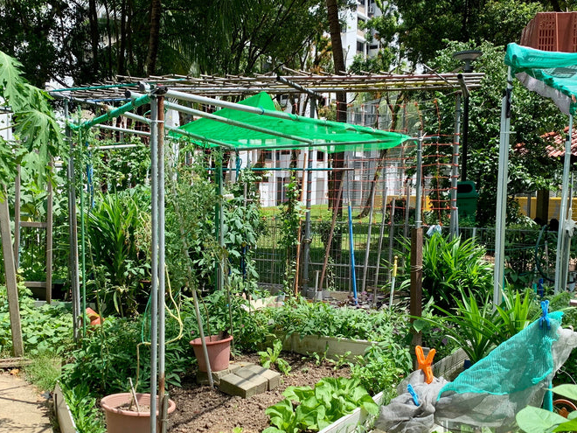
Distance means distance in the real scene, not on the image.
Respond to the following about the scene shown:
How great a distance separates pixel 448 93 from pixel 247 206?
3.82 m

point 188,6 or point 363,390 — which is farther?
point 188,6

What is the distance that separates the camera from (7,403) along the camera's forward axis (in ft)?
15.5

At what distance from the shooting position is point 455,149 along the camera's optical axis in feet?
23.7

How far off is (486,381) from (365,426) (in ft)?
7.19

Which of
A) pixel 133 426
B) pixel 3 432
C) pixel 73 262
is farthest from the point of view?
pixel 73 262

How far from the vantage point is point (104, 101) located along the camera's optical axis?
7221mm

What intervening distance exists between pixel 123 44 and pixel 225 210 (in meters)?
11.5

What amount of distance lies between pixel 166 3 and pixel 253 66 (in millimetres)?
6267

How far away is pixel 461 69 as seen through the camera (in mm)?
10558

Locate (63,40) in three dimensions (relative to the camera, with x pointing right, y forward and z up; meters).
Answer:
(-6.52, 16.90, 5.07)

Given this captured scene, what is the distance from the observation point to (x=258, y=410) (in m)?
4.40

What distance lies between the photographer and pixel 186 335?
17.5 ft

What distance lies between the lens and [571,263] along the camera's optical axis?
9.71 m

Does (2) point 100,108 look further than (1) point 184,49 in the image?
No

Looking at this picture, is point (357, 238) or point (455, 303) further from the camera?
point (357, 238)

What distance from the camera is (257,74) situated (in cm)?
793

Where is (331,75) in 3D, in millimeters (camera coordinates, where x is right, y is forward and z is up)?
(475, 6747, 1572)

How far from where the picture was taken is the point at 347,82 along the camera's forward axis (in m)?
6.85

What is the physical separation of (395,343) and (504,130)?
2.15 m

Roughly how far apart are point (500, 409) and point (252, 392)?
293 centimetres

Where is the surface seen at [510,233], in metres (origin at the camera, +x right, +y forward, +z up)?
(3.28, 8.92, -0.26)

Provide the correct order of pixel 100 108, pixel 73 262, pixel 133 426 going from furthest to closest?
1. pixel 100 108
2. pixel 73 262
3. pixel 133 426
